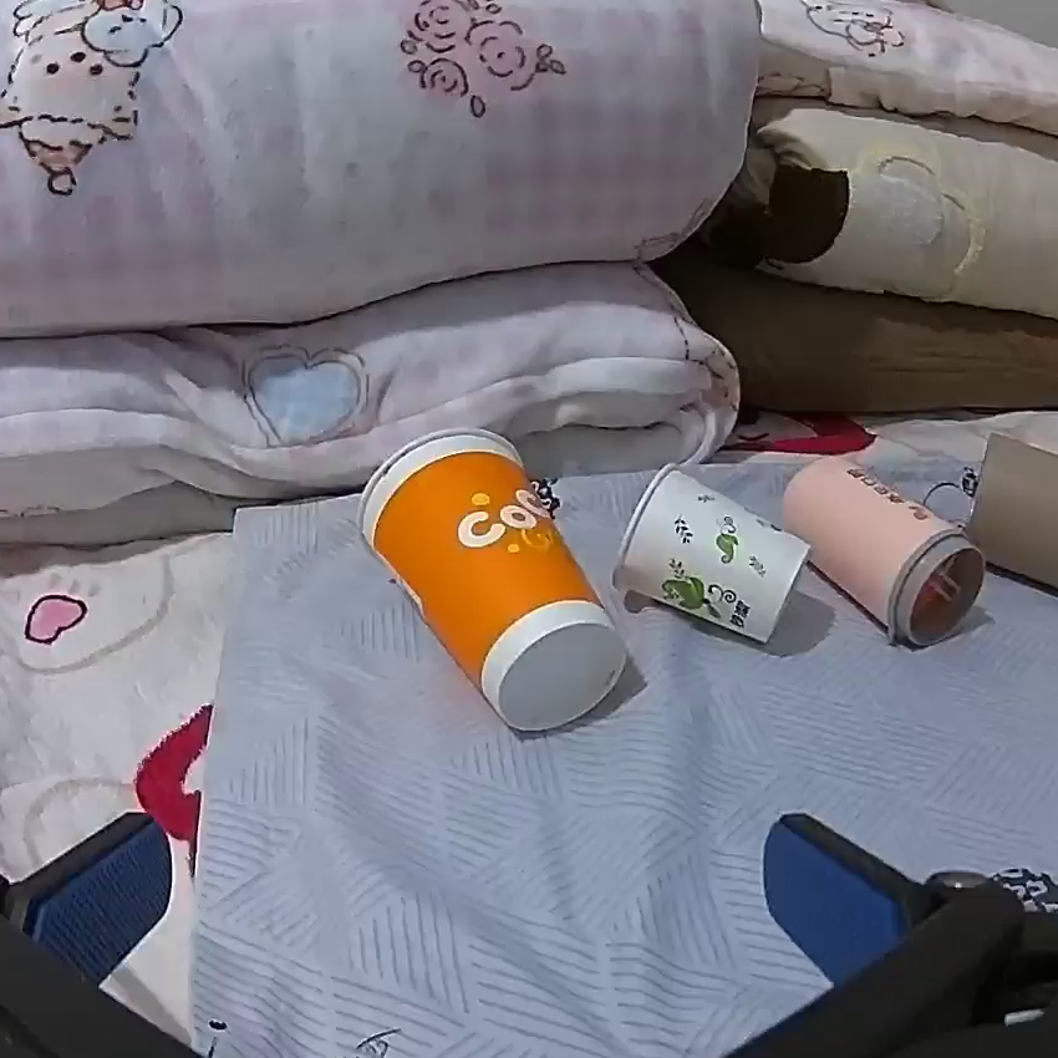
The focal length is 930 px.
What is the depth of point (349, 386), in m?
0.50
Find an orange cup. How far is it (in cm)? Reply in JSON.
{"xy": [491, 575], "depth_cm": 37.5}
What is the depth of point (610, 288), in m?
0.53
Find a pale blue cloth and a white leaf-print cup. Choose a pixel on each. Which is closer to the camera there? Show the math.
Pale blue cloth: pixel (447, 834), depth ≈ 33.7 cm
White leaf-print cup: pixel (711, 557), depth ≈ 40.8 cm
Comparison: 33.7 < 40.8
Answer: pale blue cloth
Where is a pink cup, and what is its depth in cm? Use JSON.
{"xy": [883, 548], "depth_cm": 41.6}
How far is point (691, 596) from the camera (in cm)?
41.9
